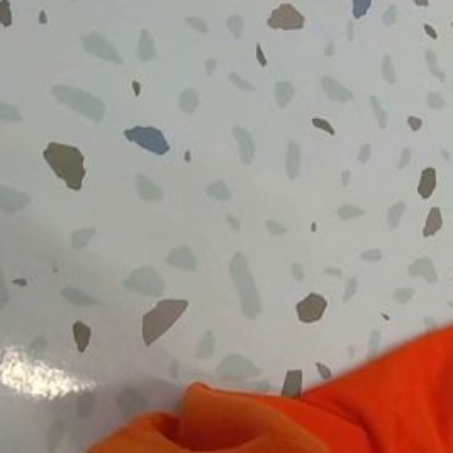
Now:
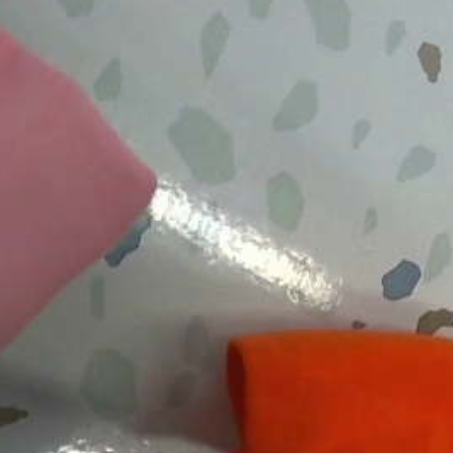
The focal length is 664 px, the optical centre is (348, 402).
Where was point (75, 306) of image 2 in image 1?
out of view
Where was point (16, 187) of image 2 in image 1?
out of view
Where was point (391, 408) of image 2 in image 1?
out of view
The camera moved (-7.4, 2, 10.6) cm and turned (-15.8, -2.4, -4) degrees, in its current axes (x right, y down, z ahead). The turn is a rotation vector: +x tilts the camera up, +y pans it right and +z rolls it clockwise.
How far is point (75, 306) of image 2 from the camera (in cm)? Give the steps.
In image 1: out of view, so can't triangulate
Depth ≈ 16.2 cm
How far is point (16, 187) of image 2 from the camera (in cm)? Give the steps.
In image 1: out of view, so can't triangulate
Depth ≈ 9.6 cm
